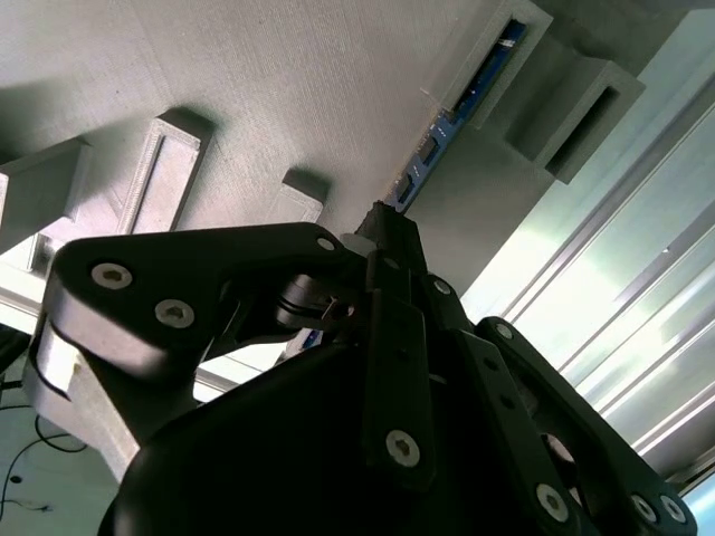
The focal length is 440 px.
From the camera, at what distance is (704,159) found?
16.7 centimetres

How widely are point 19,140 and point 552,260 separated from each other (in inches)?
8.53

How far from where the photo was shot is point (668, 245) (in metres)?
0.18

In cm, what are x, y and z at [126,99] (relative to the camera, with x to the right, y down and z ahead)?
(-8.1, -5.8, 15.5)

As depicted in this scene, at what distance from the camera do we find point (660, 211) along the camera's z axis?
178mm

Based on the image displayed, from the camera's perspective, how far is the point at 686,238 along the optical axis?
0.18 m

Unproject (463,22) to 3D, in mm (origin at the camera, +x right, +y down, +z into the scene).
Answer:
(34, -78, 142)

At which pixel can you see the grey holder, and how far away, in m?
[183, 154], 0.154 m

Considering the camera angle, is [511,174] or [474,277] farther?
[474,277]

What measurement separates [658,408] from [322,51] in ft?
0.79

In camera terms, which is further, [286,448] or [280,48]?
[280,48]

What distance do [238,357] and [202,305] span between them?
0.491ft

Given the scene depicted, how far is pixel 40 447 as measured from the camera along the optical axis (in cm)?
137.0

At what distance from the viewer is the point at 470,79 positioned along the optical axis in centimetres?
12.9

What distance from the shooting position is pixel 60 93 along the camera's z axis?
15.4 centimetres

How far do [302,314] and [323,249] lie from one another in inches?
0.69

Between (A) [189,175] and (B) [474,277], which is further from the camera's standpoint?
(B) [474,277]

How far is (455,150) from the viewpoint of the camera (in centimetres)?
16.1
